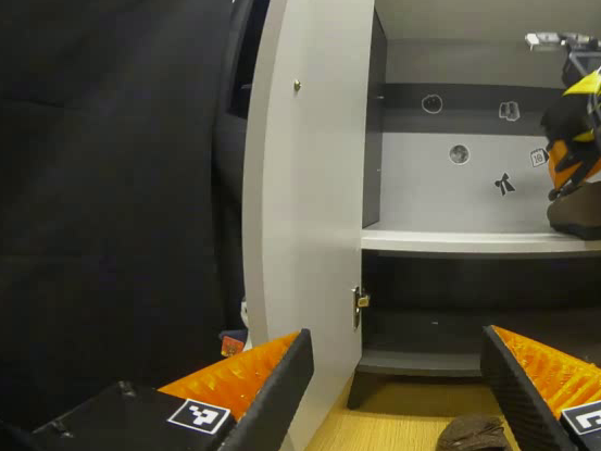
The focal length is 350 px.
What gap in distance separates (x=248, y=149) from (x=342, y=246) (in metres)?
0.189

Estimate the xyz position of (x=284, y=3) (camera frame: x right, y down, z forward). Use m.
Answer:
(-0.022, -0.157, 0.182)

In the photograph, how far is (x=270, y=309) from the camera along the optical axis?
208 mm

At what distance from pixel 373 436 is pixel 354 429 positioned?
3.0 cm

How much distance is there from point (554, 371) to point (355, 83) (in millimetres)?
366

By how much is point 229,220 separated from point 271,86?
75.0cm

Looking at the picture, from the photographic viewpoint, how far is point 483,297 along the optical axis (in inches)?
24.81

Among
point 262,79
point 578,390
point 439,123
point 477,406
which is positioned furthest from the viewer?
point 439,123

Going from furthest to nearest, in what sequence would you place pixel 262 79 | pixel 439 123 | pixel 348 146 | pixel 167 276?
1. pixel 167 276
2. pixel 439 123
3. pixel 348 146
4. pixel 262 79

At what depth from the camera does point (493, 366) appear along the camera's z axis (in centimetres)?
11.8

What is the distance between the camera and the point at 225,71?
870 mm

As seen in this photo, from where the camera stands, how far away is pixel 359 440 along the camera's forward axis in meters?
0.404

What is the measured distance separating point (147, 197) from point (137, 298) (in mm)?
248

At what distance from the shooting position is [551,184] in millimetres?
550

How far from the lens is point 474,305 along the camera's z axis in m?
0.632

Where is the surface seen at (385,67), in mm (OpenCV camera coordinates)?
(158, -366, 629)

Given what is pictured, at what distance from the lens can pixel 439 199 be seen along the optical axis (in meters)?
0.653

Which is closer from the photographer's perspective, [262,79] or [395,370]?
[262,79]

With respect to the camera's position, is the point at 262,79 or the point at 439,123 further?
the point at 439,123

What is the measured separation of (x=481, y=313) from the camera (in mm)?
574

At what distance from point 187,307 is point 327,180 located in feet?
2.216

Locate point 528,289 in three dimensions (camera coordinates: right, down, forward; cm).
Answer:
(45.1, 16.7, 59.0)
